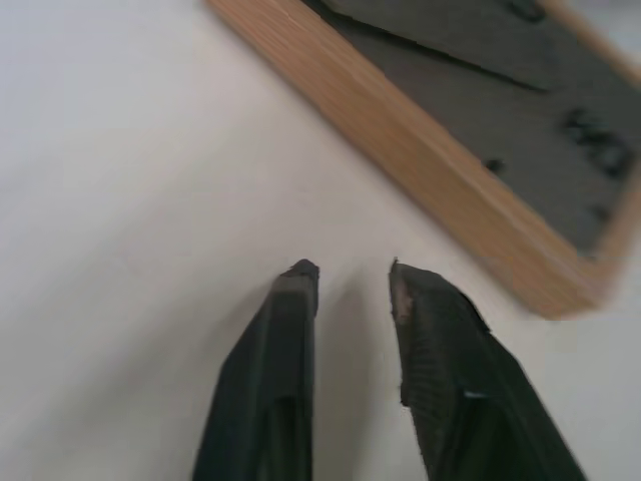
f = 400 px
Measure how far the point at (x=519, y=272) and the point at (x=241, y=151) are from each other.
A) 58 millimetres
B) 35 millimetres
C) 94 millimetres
C
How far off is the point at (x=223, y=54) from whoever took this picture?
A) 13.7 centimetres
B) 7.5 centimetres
A
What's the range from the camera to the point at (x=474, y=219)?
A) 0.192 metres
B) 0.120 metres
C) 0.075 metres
B
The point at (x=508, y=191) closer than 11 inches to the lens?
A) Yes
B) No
A
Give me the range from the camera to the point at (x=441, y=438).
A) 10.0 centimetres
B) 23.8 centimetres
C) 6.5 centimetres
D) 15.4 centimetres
C
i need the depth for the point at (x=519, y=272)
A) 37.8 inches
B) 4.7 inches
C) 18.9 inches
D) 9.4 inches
B
